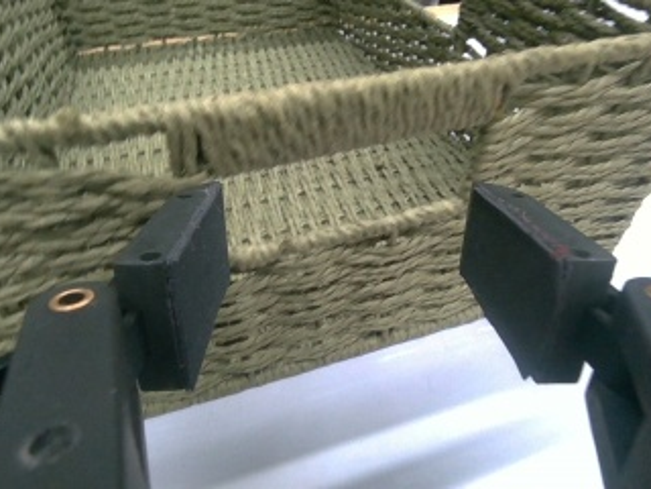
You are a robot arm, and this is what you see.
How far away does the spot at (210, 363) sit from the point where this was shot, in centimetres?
It's about 15.6 centimetres away.
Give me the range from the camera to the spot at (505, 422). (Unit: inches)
I'd estimate 6.5 inches.
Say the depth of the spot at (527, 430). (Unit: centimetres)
Estimated at 16.3 centimetres.
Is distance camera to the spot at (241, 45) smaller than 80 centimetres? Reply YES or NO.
YES
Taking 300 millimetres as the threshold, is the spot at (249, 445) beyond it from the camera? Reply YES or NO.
NO
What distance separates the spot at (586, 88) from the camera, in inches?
The camera is 5.0 inches from the spot at (586, 88).
